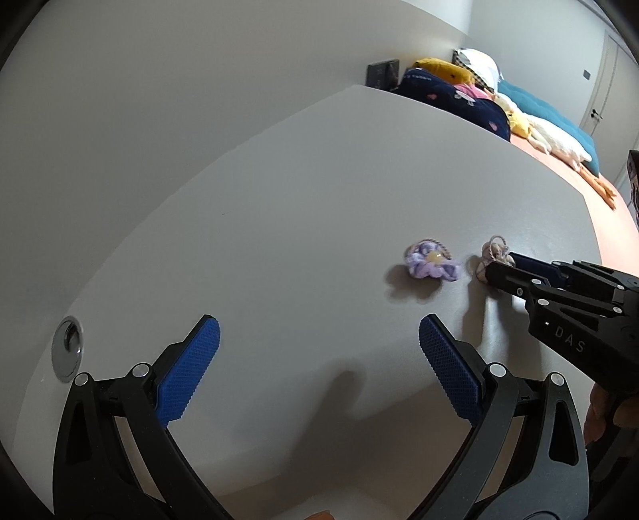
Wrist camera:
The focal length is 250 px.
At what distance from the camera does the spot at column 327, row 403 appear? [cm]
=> 12.1cm
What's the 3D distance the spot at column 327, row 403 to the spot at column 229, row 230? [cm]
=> 14.8cm
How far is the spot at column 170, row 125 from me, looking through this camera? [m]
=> 0.173m
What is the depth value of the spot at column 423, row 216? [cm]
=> 19.9cm
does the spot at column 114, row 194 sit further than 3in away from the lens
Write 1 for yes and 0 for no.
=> 1
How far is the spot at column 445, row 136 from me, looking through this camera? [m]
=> 0.288m
